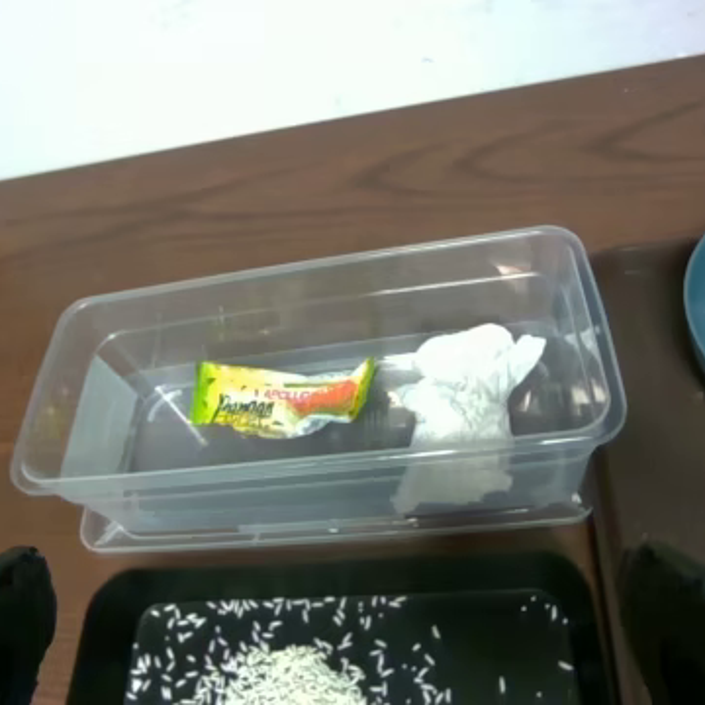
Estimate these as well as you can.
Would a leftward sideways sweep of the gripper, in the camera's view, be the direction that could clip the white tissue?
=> No
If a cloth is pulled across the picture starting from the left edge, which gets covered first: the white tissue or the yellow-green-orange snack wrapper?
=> The yellow-green-orange snack wrapper
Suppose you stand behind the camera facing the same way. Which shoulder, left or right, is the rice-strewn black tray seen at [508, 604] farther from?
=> Left
